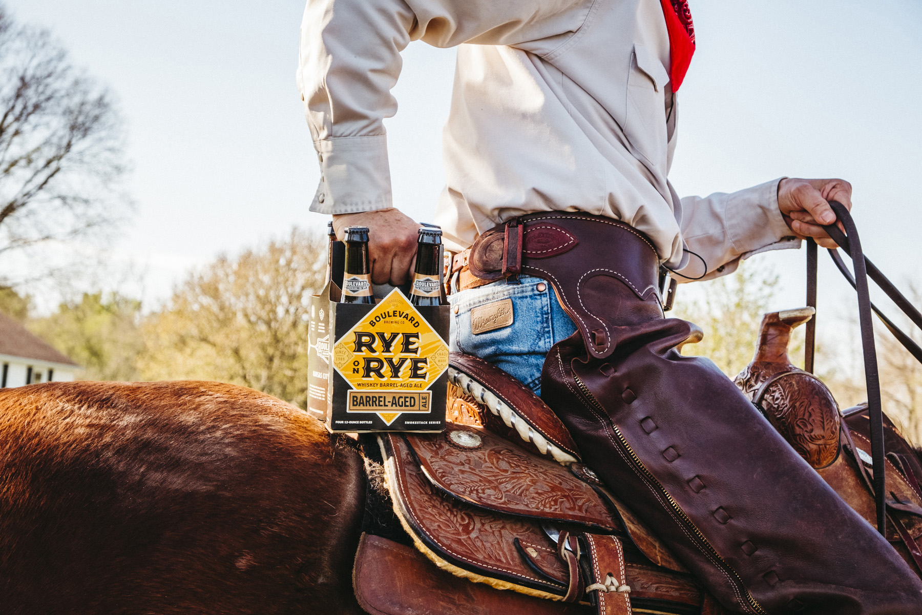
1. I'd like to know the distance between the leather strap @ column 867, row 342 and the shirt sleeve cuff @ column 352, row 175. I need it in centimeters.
73.0 centimeters
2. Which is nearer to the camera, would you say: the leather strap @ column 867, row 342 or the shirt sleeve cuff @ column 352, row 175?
The shirt sleeve cuff
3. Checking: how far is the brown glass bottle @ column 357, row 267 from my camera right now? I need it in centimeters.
91.0 centimeters
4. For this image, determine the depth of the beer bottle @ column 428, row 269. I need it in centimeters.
93.5 centimeters
